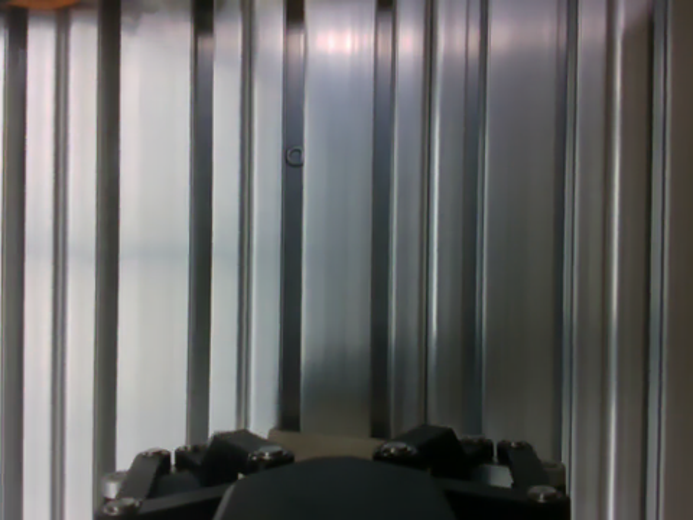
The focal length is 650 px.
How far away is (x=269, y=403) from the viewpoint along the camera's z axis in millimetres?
287

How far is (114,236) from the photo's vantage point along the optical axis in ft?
0.932

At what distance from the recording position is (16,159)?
28.2 cm

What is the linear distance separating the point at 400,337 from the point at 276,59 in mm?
133

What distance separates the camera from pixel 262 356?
11.29 inches

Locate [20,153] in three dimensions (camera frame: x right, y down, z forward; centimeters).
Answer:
(-14.1, -4.6, 28.2)

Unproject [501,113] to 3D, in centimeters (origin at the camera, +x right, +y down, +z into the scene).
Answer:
(6.9, -6.5, 28.8)

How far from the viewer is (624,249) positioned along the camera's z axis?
0.291 meters

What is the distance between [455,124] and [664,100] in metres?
0.094

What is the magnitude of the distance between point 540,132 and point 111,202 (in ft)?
0.625

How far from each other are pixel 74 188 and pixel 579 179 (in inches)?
8.71

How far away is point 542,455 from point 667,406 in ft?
0.198

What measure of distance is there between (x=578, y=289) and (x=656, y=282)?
3.5 centimetres

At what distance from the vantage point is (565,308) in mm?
291

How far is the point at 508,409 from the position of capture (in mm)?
290

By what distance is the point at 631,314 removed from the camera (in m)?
0.291

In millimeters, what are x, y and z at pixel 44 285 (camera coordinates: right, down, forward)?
(-131, 11, 283)

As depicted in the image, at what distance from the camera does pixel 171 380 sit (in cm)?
28.5
